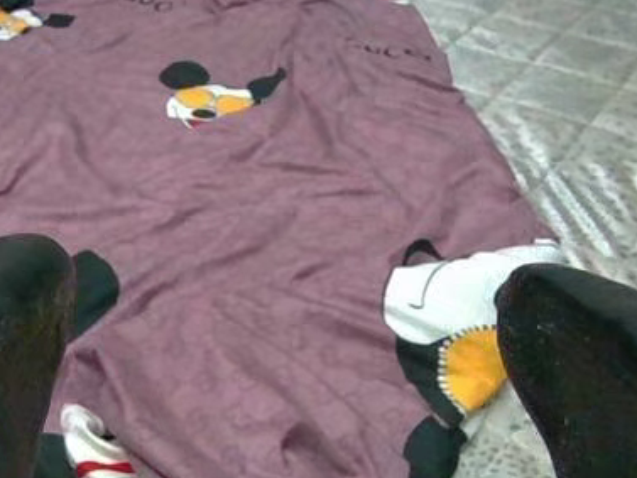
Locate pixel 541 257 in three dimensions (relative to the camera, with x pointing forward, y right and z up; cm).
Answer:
(48.7, 15.0, -1.3)

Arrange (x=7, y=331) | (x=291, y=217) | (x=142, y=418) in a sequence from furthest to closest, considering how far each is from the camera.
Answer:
(x=291, y=217)
(x=142, y=418)
(x=7, y=331)

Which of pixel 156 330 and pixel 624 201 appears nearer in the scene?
pixel 156 330

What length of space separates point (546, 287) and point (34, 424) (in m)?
0.07

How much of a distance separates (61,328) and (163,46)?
74.5 centimetres

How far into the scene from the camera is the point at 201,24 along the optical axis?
0.82 meters

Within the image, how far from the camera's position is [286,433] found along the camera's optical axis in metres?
0.34

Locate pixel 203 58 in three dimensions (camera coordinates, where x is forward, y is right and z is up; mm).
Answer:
(769, -131, 205)

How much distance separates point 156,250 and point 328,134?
0.699 feet

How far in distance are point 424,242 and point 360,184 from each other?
0.09m

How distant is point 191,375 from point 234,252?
0.16 m

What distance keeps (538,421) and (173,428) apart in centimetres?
27.8

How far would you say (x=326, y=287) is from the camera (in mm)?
474

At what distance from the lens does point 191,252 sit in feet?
1.71

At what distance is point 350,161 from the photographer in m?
0.61

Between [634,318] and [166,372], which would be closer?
[634,318]

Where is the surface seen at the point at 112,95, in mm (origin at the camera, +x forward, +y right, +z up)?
(707, -218, 152)

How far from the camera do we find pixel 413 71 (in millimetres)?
756

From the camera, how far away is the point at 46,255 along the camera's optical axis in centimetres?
9.1

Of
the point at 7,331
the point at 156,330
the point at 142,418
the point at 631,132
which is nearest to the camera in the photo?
the point at 7,331

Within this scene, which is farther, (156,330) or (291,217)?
(291,217)

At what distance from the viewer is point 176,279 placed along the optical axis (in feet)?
1.64

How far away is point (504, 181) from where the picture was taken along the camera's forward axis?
58.2cm
